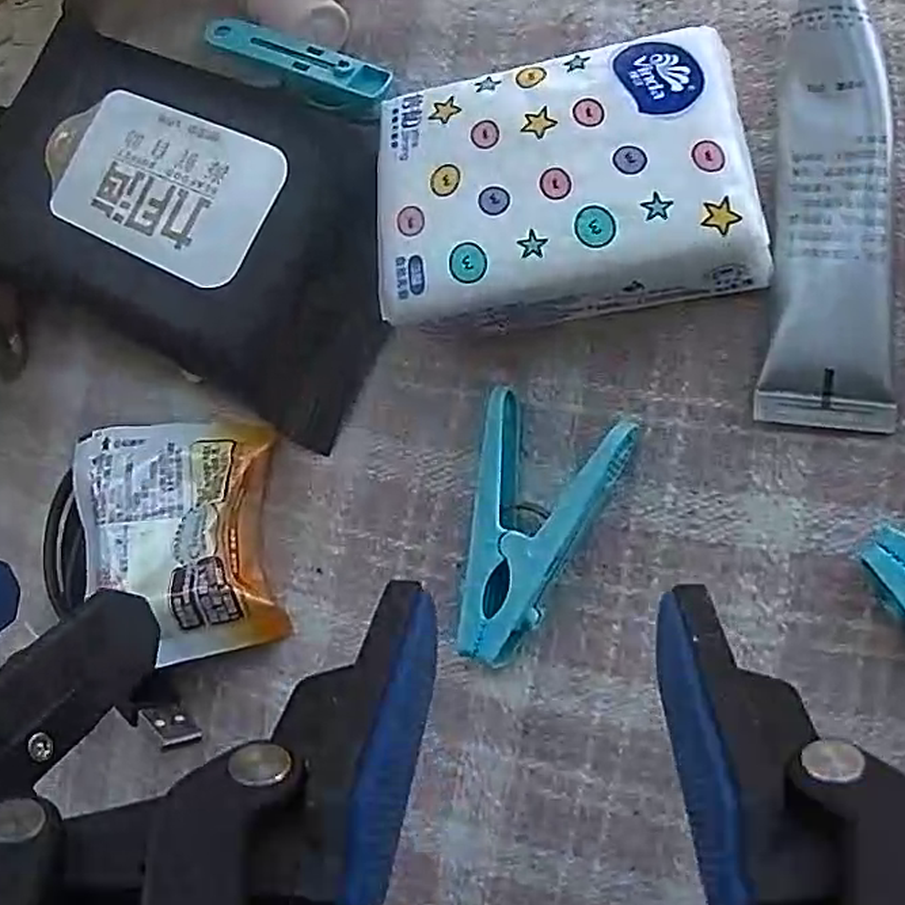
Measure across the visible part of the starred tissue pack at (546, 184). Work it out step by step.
Real size ≈ 7.4 cm
Endpoints: (376, 208), (750, 156)
Apparent size = √((750 - 376)² + (208 - 156)²) = 378 px
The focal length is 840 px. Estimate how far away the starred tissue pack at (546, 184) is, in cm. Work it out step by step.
Depth = focal length × real size / apparent size = 840 × 7.4 / 378 = 16.4 cm
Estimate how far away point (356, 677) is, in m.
0.095
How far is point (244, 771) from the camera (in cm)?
7.4
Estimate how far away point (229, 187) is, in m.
0.191
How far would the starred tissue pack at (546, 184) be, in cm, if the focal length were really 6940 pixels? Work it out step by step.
Depth = focal length × real size / apparent size = 6940 × 7.4 / 378 = 135.9 cm
